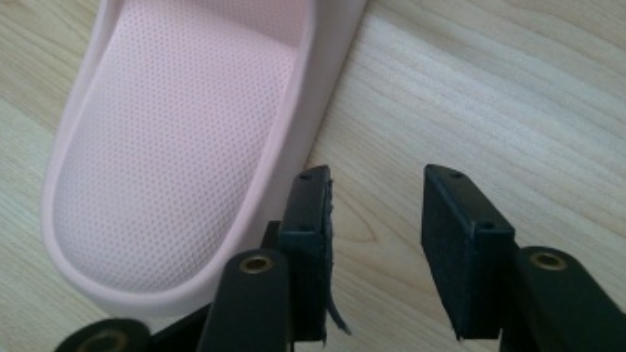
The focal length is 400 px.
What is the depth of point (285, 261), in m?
0.07
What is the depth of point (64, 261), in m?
0.14
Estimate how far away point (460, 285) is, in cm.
7.9
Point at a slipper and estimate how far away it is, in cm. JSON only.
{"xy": [225, 28], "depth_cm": 14.7}
